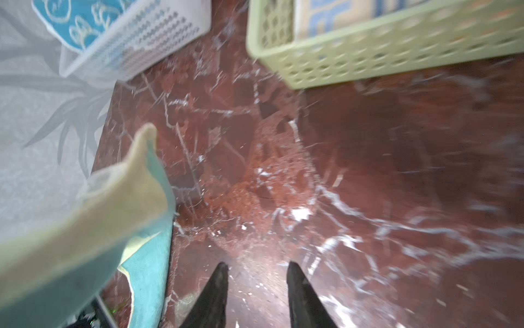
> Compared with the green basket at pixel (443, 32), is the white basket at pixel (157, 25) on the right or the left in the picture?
Left.
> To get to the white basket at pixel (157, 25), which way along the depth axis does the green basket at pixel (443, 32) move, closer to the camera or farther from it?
Farther.
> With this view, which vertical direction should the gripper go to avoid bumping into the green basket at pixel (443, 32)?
Down.
